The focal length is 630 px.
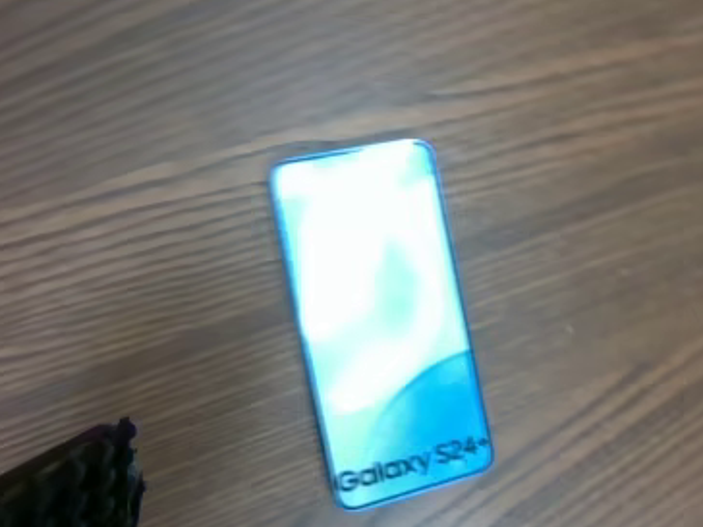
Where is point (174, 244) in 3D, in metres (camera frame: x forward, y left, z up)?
(0.285, 0.075, 0.009)

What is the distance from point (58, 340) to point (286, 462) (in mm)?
108

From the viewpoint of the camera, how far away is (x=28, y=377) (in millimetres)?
276

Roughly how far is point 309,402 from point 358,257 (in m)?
0.068

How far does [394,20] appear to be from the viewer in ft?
0.983

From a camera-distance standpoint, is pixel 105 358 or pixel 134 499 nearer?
pixel 134 499

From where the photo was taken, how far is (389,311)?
29.2 cm

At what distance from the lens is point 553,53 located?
0.309m

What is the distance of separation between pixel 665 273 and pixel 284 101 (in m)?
0.212

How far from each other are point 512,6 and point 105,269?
0.229 metres

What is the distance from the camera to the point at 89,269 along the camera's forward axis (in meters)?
0.280

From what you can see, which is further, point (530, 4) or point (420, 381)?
point (530, 4)

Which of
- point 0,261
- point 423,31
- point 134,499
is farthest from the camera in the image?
point 423,31

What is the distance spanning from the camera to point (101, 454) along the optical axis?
9.2cm

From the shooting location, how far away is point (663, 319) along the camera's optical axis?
31.2 cm

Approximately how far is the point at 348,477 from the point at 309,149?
14.8 cm

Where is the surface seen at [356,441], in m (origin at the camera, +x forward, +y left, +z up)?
(0.284, -0.003, -0.079)

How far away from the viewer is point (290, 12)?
29.4 centimetres

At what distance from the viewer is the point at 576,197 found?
1.010 ft

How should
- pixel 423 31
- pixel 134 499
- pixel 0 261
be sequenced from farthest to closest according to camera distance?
pixel 423 31
pixel 0 261
pixel 134 499

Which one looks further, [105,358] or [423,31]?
[423,31]

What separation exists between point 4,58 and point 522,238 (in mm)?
241

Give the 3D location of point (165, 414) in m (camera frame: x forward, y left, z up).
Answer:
(0.282, 0.078, -0.064)
